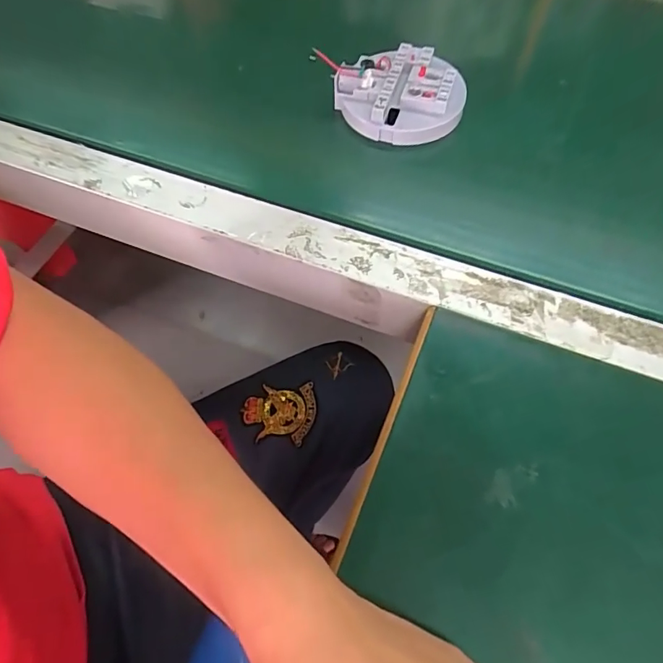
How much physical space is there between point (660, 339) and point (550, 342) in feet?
0.219

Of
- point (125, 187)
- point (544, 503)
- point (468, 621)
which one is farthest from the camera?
point (125, 187)

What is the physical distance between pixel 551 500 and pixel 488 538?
0.131 feet

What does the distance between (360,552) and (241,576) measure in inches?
3.60

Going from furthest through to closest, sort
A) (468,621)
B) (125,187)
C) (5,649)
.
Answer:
(125,187)
(5,649)
(468,621)

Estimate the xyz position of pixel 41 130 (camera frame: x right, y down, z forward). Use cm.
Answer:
(-24.7, -17.1, 40.7)

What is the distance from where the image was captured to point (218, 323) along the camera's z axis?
1.231m

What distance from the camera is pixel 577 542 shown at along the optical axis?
0.244m

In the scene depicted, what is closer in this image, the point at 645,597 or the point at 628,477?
the point at 645,597

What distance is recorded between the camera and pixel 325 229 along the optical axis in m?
0.341

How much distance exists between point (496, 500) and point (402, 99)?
30.9cm

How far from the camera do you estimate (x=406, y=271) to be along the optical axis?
32.1cm

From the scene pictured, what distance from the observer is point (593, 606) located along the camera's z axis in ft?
0.759

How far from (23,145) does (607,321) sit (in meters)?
0.461

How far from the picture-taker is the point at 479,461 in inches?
10.28

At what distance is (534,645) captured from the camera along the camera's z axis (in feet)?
0.734

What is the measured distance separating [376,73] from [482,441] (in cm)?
30.5

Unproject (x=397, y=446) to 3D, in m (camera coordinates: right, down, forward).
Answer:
(0.037, 0.065, 0.268)

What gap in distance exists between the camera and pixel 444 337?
294mm

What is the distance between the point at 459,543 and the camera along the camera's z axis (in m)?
0.243

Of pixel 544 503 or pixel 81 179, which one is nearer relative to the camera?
pixel 544 503

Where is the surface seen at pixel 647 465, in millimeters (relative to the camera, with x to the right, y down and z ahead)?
(172, 73, 260)
